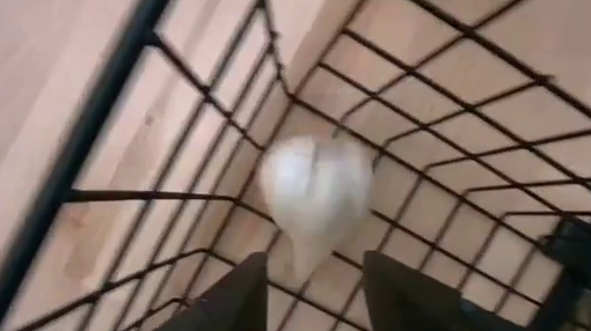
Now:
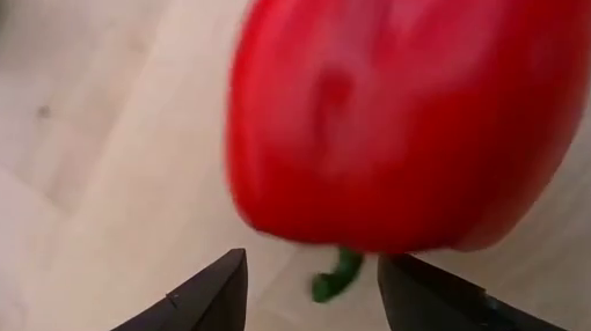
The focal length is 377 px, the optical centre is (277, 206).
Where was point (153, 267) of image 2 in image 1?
out of view
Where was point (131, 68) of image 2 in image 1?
out of view
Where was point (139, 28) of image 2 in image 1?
out of view
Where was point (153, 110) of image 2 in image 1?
out of view
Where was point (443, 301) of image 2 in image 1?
on the gripper
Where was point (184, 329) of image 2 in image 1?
on the gripper
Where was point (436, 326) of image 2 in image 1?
on the gripper
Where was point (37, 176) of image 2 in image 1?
out of view
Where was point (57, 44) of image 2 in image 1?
out of view
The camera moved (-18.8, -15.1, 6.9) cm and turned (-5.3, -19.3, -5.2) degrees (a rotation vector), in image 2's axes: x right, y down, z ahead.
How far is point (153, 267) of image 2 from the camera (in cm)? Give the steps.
Same point in image 1: out of view, so can't triangulate
Depth ≈ 16.5 cm
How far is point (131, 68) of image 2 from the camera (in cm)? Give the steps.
Same point in image 1: out of view, so can't triangulate
Depth ≈ 14.9 cm
